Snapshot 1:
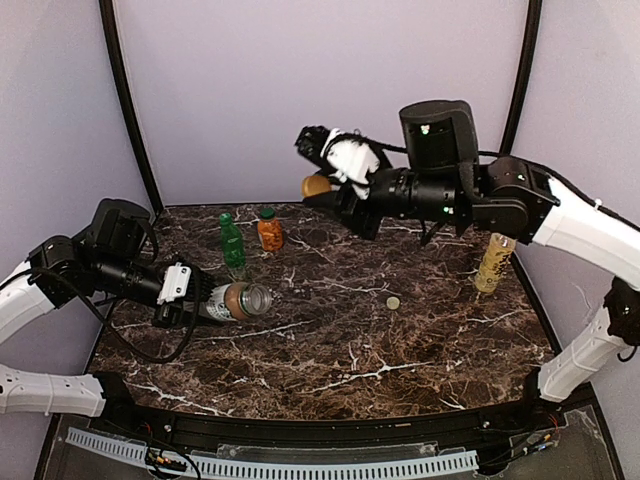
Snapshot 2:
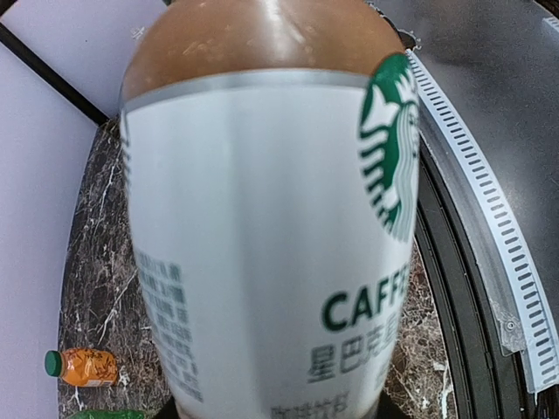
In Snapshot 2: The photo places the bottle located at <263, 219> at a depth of 0.049 m.
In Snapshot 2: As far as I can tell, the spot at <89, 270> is 0.532 m from the camera.
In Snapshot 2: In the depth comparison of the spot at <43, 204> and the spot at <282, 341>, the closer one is the spot at <282, 341>.
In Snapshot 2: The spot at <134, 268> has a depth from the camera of 0.479 m.
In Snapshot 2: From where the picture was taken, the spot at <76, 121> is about 0.762 m away.
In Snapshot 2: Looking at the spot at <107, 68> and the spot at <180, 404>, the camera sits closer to the spot at <180, 404>.
